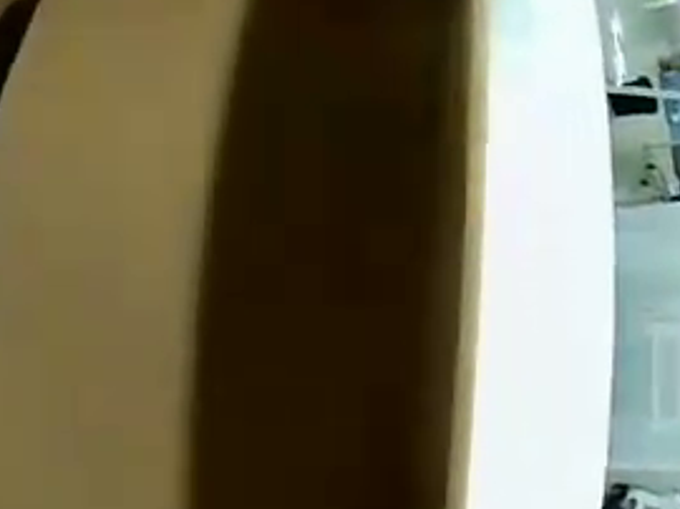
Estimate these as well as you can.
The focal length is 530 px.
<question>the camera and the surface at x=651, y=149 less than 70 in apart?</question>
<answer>nope</answer>
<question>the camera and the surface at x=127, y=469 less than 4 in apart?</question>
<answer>nope</answer>
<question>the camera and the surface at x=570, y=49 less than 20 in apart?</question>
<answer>nope</answer>
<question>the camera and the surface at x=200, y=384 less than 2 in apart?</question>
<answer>nope</answer>
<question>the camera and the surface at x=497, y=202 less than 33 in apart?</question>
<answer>yep</answer>
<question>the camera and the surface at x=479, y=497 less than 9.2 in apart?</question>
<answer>nope</answer>
